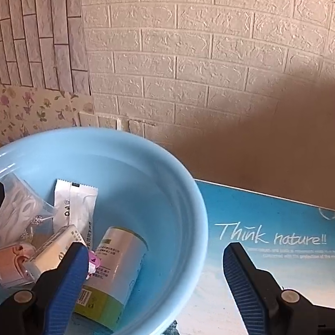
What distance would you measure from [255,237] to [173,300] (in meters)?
0.18

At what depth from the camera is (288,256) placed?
0.870 ft

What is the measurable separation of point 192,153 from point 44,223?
0.66 meters

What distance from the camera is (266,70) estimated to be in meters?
0.60

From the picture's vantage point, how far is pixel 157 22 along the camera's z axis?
2.012ft

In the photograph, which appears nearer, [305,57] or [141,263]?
[141,263]

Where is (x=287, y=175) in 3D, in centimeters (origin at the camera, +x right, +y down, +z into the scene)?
(39.8, 2.5, 77.1)

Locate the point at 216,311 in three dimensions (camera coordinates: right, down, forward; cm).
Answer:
(4.9, 13.9, 21.5)

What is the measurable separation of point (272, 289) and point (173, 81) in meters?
0.70

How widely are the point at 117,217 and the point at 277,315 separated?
9.53 inches

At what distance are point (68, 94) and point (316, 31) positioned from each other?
2.749 feet

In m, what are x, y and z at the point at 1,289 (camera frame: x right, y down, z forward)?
(-0.168, 0.123, 0.195)

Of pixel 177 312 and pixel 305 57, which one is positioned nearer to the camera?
pixel 177 312

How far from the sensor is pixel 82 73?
79.3cm

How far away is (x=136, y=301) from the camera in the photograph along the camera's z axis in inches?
8.26

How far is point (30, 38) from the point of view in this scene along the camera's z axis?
2.470ft

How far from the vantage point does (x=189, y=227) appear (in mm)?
186

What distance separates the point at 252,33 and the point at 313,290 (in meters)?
0.58

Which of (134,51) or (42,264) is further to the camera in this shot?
(134,51)

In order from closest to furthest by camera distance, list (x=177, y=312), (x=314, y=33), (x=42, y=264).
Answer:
(x=177, y=312) → (x=42, y=264) → (x=314, y=33)

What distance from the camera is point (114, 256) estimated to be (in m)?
0.21

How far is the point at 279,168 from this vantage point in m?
0.77

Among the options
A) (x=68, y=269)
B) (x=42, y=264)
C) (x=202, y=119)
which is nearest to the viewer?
(x=68, y=269)
